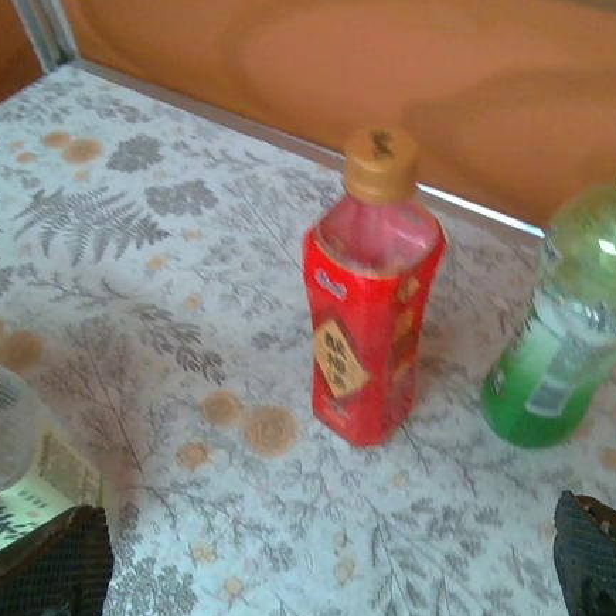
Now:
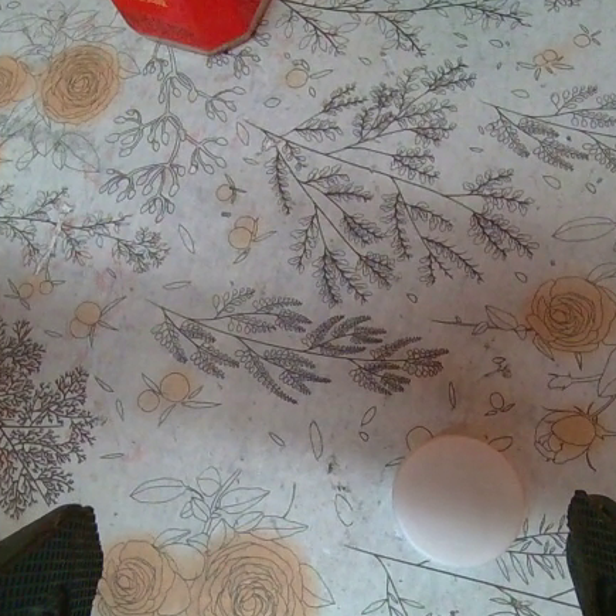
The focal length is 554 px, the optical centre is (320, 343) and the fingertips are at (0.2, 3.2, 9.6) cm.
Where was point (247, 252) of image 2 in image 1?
[343, 584]
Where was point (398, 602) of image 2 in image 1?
out of view
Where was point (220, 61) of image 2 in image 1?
[357, 451]
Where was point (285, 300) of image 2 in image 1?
out of view
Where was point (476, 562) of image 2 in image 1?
out of view
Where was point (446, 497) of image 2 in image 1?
out of view
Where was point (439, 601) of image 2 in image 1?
out of view
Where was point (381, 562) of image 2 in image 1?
out of view
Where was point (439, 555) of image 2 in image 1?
out of view
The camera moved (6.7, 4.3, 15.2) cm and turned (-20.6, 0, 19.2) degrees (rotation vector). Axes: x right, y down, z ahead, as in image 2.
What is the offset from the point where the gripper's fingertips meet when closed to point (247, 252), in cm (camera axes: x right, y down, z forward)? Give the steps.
Match in image 1: (343, 584)
Lens distortion: small
Corrected for the turn = (343, 584) rotated by (20.6, 0, -19.2) degrees = (381, 356)
Disparity in x = 381 - 247 = 134 px
Pixels from centre = 381 - 320 = 61 px
Depth = (focal length * move right - pixels from centre * move ahead) / disparity = (554 * 6.7 - 61 * 15.2) / 134 = (3711.8 - 927.2) / 134 = 2784.6 / 134 = 20.8 cm
Right of the camera = (x - centre x) * depth / focal length = (247 - 320) * 20.8 / 554 = -2.7 cm
Down from the camera = (y - centre y) * depth / focal length = (252 - 343) * 20.8 / 554 = -3.4 cm
From the fingertips = (right, down, depth) - fingertips = (-2.7, -3.4, 20.8) - (0.2, 3.2, 9.6) = (-2.9, -6.6, 11.2) cm
Between the fingers? no
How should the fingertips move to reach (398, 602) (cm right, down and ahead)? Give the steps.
Match in image 1: out of view, so can't triangulate
Depth by eye ~ 17.3 cm
Right of the camera = (x - centre x) * depth / focal length = (398 - 320) * 17.3 / 554 = 2.4 cm
Down from the camera = (y - centre y) * depth / focal length = (602 - 343) * 17.3 / 554 = 8.1 cm
From the fingertips = (right, down, depth) - fingertips = (2.4, 8.1, 17.3) - (0.2, 3.2, 9.6) = (2.2, 4.9, 7.7) cm
Between the fingers? no
